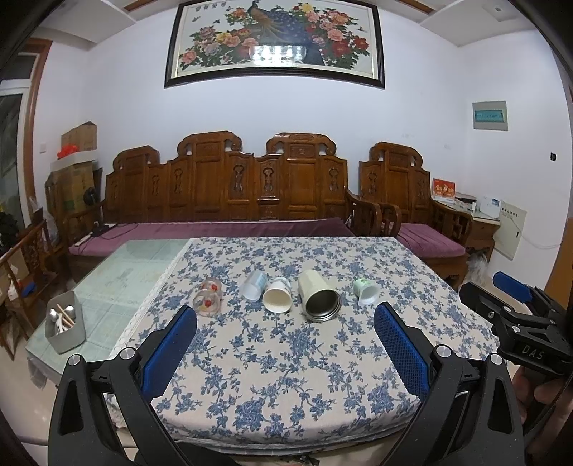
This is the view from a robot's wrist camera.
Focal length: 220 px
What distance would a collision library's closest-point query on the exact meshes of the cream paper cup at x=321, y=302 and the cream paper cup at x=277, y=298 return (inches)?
0.8
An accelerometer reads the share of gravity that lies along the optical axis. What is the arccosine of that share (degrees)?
69
